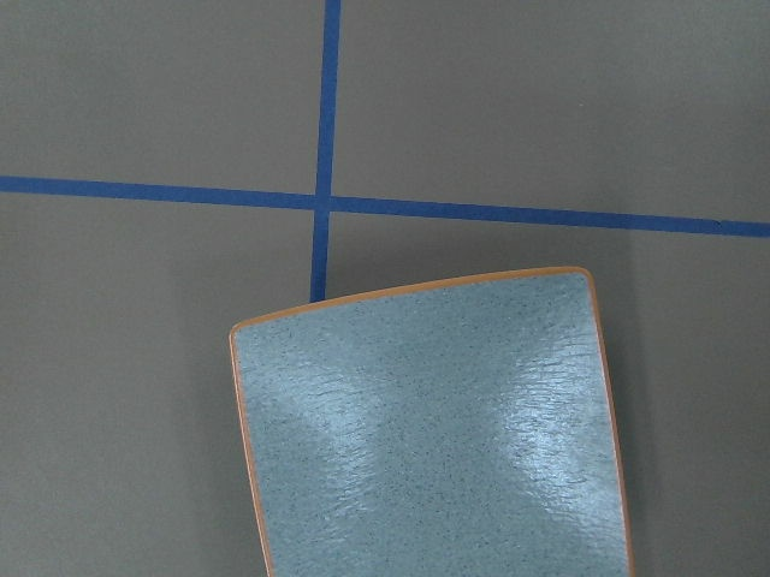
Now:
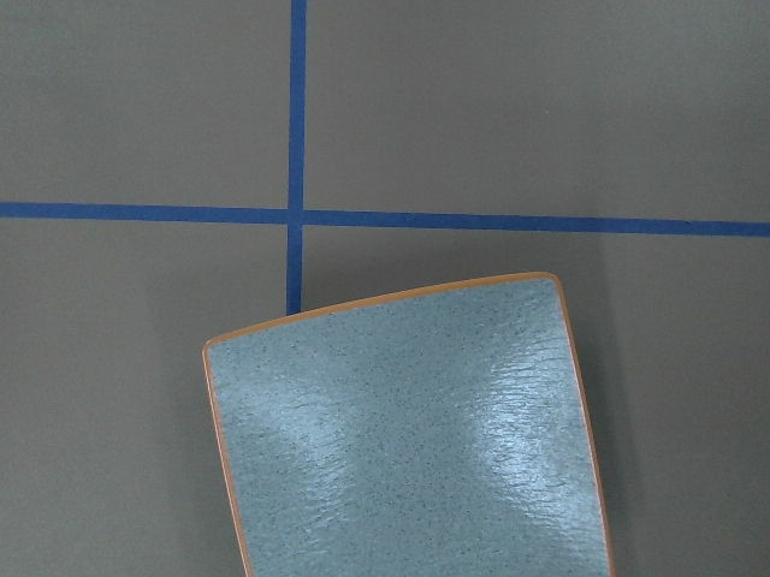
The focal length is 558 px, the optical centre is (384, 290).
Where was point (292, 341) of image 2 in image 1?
[319, 328]
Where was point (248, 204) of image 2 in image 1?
[275, 189]
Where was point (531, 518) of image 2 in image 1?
[550, 514]
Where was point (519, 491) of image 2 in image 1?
[539, 486]
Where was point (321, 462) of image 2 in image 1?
[342, 450]
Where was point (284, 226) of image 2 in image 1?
[311, 212]
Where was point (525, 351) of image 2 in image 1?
[552, 346]
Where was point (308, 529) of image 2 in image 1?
[327, 517]
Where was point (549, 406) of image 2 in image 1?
[574, 402]
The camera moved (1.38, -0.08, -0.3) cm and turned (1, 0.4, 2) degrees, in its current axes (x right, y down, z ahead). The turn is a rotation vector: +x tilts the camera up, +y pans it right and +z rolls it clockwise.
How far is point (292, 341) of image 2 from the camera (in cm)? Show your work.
Match in image 1: (319, 328)
Lens distortion: small
Corrected for the turn = (319, 328) rotated by (-1, -0.4, -2) degrees = (316, 340)
Shift in x = 316 − 292 = 24 px
Pixels from centre = 316 − 384 = -68 px
Depth = (focal length × move right − pixels from centre × move ahead) ÷ shift = (558 × 1.38 − (-68) × (-0.3)) ÷ 24 = (770.04 − 20.4) ÷ 24 = 749.64 ÷ 24 = 31.2 cm
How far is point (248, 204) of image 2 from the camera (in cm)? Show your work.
Match in image 1: (275, 189)
Lens distortion: small
Corrected for the turn = (275, 189) rotated by (-1, -0.4, -2) degrees = (268, 203)
Shift in x = 268 − 248 = 20 px
Pixels from centre = 268 − 384 = -116 px
Depth = (focal length × move right − pixels from centre × move ahead) ÷ shift = (558 × 1.38 − (-116) × (-0.3)) ÷ 20 = (770.04 − 34.8) ÷ 20 = 735.24 ÷ 20 = 36.8 cm
